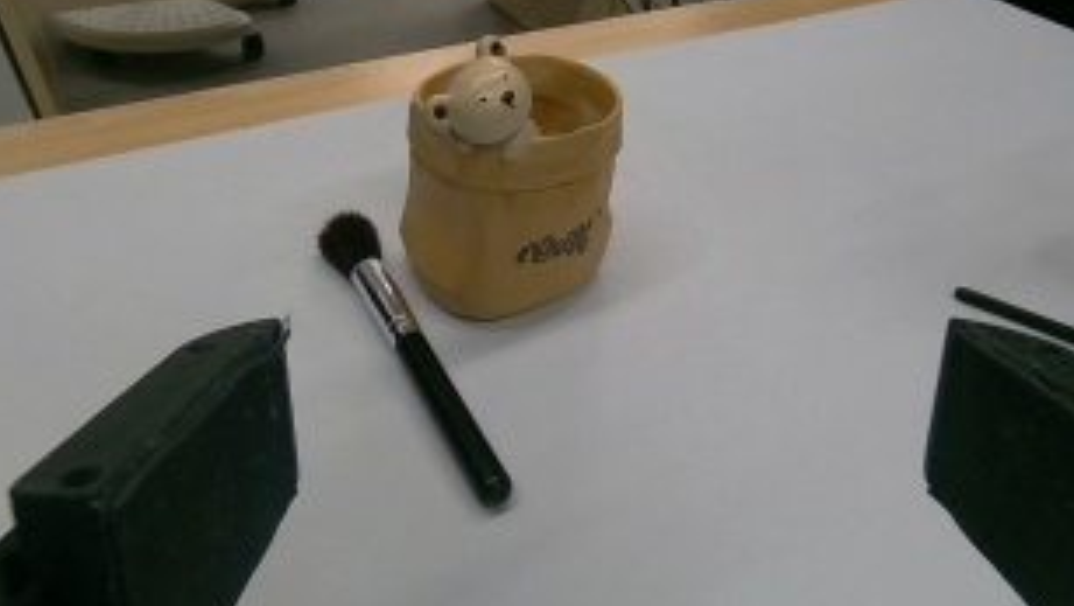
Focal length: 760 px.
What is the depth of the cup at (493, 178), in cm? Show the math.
True size ≈ 7.4 cm
Endpoints: (412, 169), (610, 193)
Apparent size = √((610 - 412)² + (193 - 169)²) = 199 px
Distance from the camera = focal length × true size / apparent size = 760 × 7.4 / 199 = 28.3 cm
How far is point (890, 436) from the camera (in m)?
0.266
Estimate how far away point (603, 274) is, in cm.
32.3
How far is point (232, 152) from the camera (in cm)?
38.1
